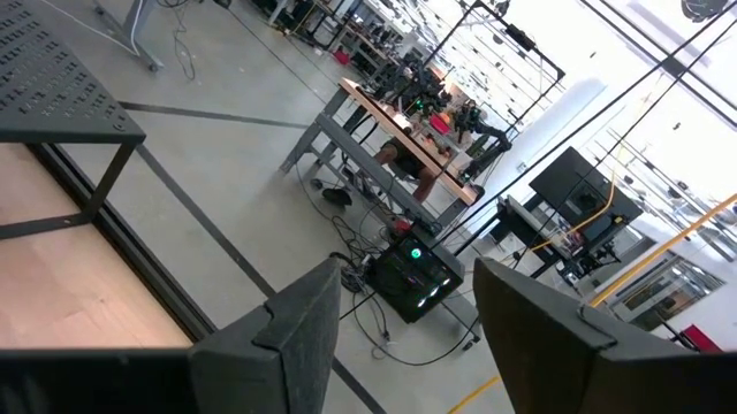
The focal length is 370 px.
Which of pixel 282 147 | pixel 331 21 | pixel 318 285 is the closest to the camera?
pixel 318 285

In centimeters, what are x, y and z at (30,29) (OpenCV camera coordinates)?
(-33.8, -17.9, 36.6)

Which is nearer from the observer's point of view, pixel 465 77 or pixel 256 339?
pixel 256 339

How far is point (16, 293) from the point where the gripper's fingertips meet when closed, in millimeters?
383

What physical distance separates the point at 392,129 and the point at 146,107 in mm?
1562

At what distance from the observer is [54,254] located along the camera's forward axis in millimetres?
363

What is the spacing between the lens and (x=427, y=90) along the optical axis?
2.796 metres

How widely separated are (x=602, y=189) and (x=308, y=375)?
9.178 ft

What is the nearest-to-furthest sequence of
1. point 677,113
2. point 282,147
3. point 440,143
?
point 440,143, point 282,147, point 677,113

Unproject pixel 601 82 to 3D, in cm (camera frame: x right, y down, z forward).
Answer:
(229.0, -124.9, 362.6)

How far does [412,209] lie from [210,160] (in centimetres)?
139.8

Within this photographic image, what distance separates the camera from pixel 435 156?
271.1cm

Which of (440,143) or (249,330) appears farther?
(440,143)

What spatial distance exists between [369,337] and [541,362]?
7.021 feet

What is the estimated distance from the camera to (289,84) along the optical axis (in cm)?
475.4

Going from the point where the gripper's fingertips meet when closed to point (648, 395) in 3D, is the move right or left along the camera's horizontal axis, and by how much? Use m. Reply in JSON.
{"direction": "right", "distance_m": 0.025}

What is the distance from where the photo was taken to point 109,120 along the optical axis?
0.347m

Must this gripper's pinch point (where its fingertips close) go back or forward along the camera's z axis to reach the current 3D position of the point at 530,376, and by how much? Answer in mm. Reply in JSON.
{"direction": "back", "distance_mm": 33}

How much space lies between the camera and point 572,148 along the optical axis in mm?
2601

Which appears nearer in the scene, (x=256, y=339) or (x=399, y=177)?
(x=256, y=339)

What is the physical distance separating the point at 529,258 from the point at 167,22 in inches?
150.71

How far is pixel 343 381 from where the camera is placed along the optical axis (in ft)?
5.665

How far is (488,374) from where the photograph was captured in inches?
106.87

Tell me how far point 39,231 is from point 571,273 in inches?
110.14

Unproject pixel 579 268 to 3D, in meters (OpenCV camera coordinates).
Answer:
(1.496, 0.429, 2.624)

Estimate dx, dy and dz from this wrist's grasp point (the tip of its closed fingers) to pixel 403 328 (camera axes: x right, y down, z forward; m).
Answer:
(0.208, 0.759, 2.291)

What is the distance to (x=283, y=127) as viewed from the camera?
354.9 centimetres
